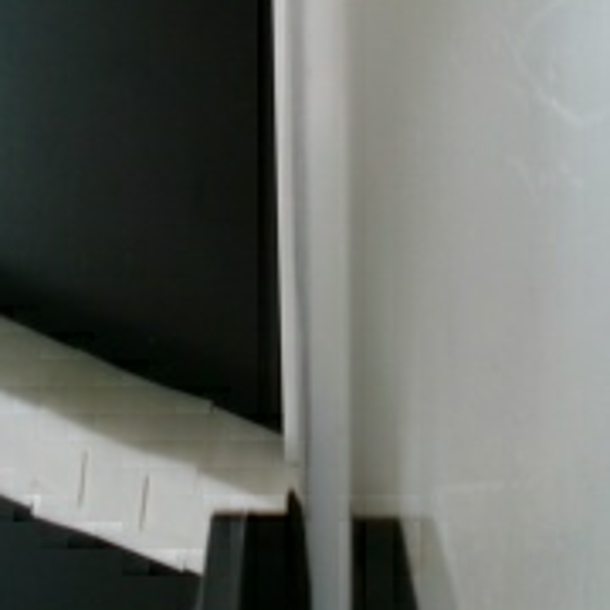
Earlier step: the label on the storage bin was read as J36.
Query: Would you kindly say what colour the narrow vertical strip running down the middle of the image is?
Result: It is light grey.
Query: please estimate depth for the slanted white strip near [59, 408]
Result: 176 mm
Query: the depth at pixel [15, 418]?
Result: 174 mm
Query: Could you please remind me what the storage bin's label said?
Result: J36
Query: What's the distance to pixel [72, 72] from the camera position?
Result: 180 mm
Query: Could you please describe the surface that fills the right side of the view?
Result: It is a smooth, pale grey or whitish surface with a few faint marks.
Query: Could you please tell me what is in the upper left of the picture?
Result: A dark, flat panel
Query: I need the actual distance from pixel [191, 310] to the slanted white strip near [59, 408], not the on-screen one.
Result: 47 mm
